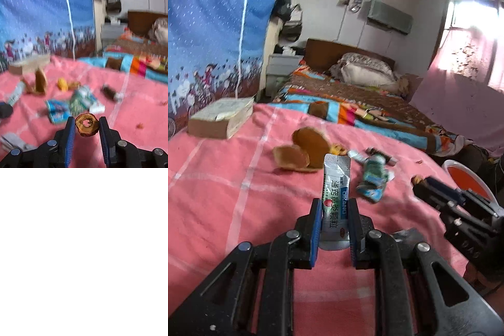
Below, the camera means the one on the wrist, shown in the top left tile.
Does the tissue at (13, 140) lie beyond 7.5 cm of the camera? Yep
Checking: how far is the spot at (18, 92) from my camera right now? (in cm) 15.1 cm
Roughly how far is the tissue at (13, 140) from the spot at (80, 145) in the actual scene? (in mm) 75 mm
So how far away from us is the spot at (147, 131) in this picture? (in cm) 12.7 cm
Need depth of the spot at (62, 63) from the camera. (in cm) 37.5 cm
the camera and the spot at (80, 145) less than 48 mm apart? Nope
